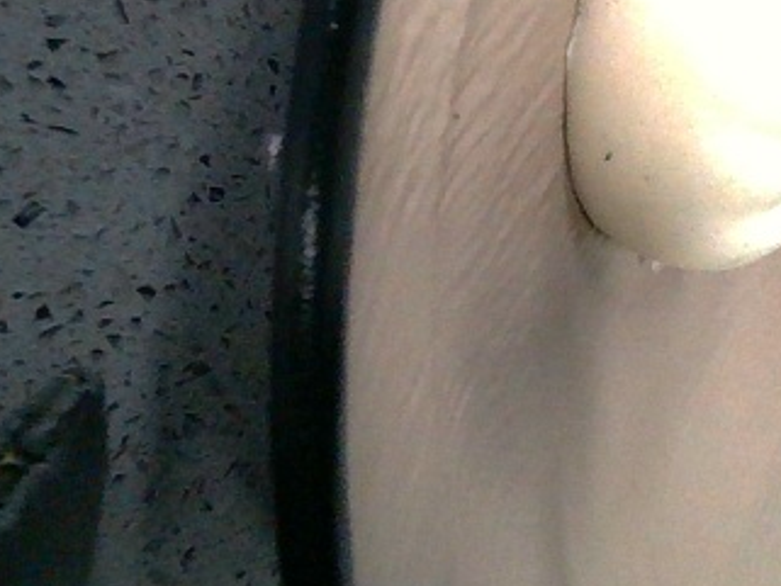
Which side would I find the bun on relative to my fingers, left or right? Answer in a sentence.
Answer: To line up with the bun, the gripper must shift right.
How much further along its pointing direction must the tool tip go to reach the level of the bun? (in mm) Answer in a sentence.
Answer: The fingertips would draw level with the bun after a forward move of 40 mm.
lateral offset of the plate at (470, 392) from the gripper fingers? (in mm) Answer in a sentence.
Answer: The side offset from the fingertips to the plate works out to 5 mm to the right.
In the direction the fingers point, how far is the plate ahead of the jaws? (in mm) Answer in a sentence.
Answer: The forward offset of the plate from the gripper's fingertips along the tool axis is 22 mm.
